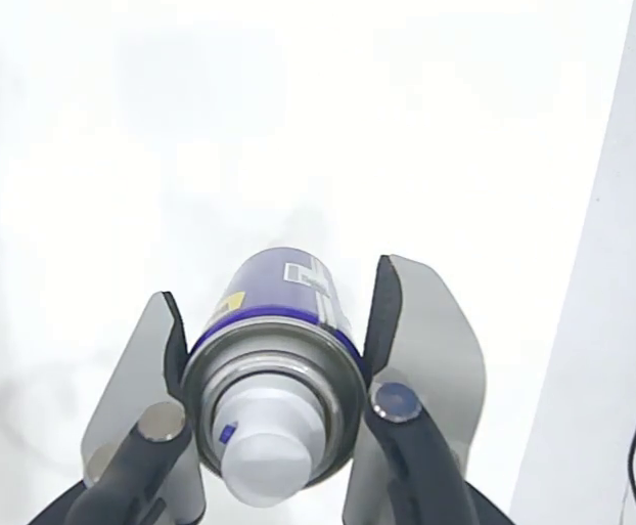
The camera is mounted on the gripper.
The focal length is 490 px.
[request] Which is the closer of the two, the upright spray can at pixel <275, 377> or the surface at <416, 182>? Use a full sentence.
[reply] In the depth comparison of the upright spray can at pixel <275, 377> and the surface at <416, 182>, the closer one is the upright spray can at pixel <275, 377>.
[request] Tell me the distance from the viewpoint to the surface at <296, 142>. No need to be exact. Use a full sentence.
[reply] The depth of the surface at <296, 142> is 21 cm.
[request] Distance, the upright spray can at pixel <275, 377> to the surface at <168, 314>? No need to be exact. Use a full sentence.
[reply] The upright spray can at pixel <275, 377> and the surface at <168, 314> are 3 cm apart.
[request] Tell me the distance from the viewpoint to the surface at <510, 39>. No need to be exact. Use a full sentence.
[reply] The surface at <510, 39> appears at a camera distance of 20 cm.
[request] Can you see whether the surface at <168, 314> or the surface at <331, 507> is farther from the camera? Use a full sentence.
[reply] Of the two, the surface at <168, 314> and the surface at <331, 507>, the farther is the surface at <331, 507>.
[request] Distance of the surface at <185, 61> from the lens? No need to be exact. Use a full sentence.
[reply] Along the camera's viewing axis, the surface at <185, 61> is 20 cm out.
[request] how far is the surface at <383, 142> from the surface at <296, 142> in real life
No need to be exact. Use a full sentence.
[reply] The distance from the surface at <296, 142> to the surface at <383, 142> is 4 cm.
